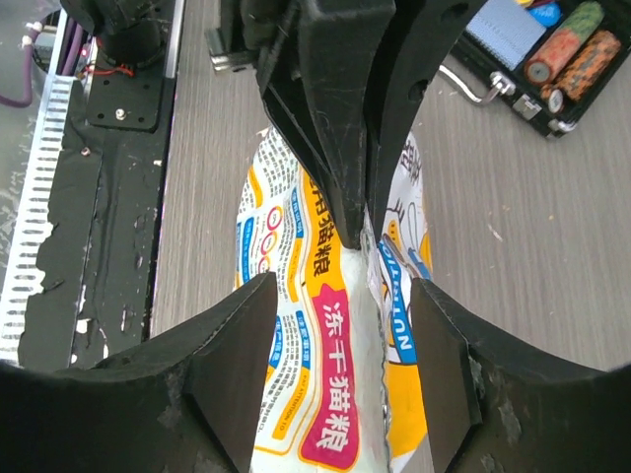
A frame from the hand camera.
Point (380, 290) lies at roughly 8 in from the camera.
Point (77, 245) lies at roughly 17 in from the camera.
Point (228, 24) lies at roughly 6 in from the camera.
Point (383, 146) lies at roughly 6 in from the camera.
